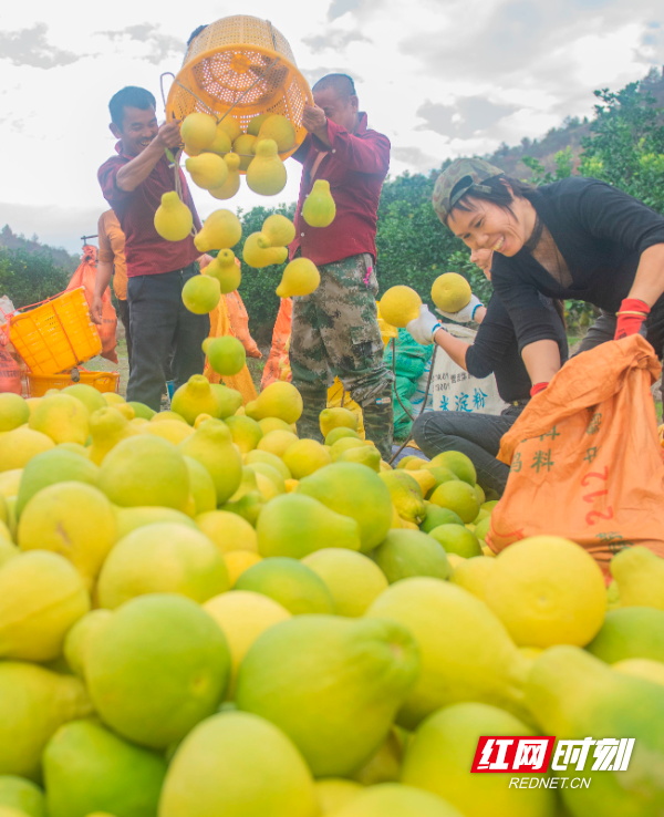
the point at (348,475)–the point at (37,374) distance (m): 2.82
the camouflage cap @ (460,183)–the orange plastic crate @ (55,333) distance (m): 2.48
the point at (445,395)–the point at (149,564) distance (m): 2.50
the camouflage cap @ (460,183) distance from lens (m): 1.99
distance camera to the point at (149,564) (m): 1.07
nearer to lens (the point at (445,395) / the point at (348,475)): point at (348,475)
